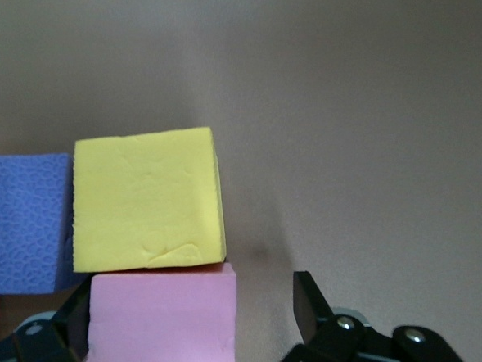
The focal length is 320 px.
Input: Horizontal and vertical move so the jaws point at the yellow block at 147,197?
1. left: 2.2 centimeters, up: 4.9 centimeters 2. right: 2.2 centimeters, down: 4.9 centimeters 3. right: 2.2 centimeters, up: 4.9 centimeters 4. left: 2.2 centimeters, down: 4.9 centimeters
Output: 1
Input: my fingertips and the pink block at 162,313: how far apart?
1. 4.0 centimeters 2. 2.7 centimeters
Output: 1
Input: Where along the depth axis is the yellow block at 147,197, counting from the camera?
1. 33.2 centimeters 2. 13.8 centimeters 3. 51.5 centimeters 4. 21.4 centimeters
Output: 2
